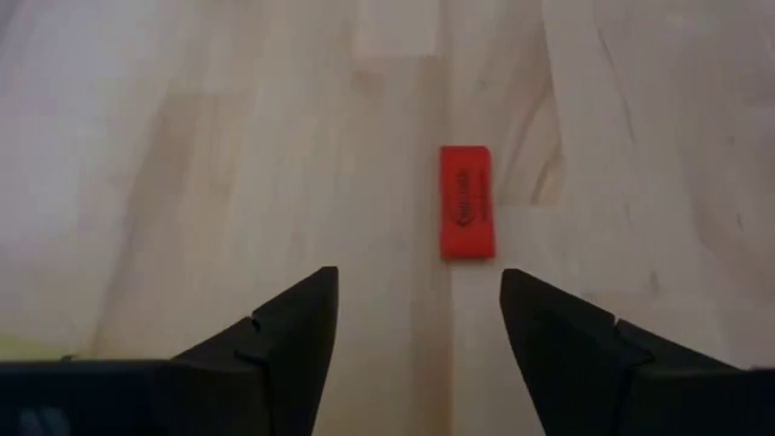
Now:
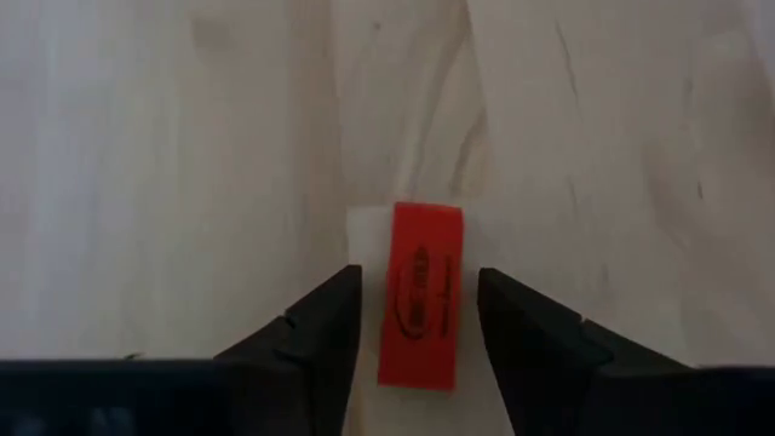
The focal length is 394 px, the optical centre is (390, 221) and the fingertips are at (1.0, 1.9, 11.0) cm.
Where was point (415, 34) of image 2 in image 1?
[511, 91]
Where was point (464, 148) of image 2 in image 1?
[543, 172]
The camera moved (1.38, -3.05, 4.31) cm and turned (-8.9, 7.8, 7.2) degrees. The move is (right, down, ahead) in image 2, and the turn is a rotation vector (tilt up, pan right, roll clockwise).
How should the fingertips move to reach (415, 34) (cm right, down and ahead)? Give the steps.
In image 1: (511, 91)
Lens distortion: small
Without the rotation = (511, 91) rotated by (8.9, -7.8, -7.2) degrees = (439, 12)
Shift in x = 439 - 415 = 24 px
Pixels from centre = 439 - 390 = 49 px
Depth = (focal length * move right - pixels from centre * move ahead) / shift = (394 * 1.38 - 49 * 4.31) / 24 = (543.72 - 211.19) / 24 = 332.53 / 24 = 13.9 cm
Right of the camera = (x - centre x) * depth / focal length = (415 - 390) * 13.9 / 394 = 0.9 cm
Down from the camera = (y - centre y) * depth / focal length = (34 - 221) * 13.9 / 394 = -6.6 cm
From the fingertips = (right, down, depth) - fingertips = (0.9, -6.6, 13.9) - (1.0, 1.9, 11.0) = (-0.1, -8.5, 2.9) cm
Between the fingers? no
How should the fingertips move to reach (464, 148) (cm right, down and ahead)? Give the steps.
In image 1: (543, 172)
Lens distortion: small
Without the rotation = (543, 172) rotated by (8.9, -7.8, -7.2) degrees = (477, 96)
Shift in y = 96 - 148 = -52 px
Pixels from centre = 96 - 221 = -125 px
Depth = (focal length * move down - pixels from centre * move ahead) / shift = (394 * (-3.05) - (-125) * 4.31) / (-52) = (-1201.7 - (-538.75)) / (-52) = -662.95 / (-52) = 12.7 cm
Right of the camera = (x - centre x) * depth / focal length = (464 - 390) * 12.7 / 394 = 2.4 cm
Down from the camera = (y - centre y) * depth / focal length = (148 - 221) * 12.7 / 394 = -2.4 cm
From the fingertips = (right, down, depth) - fingertips = (2.4, -2.4, 12.7) - (1.0, 1.9, 11.0) = (1.4, -4.3, 1.7) cm
Between the fingers? no
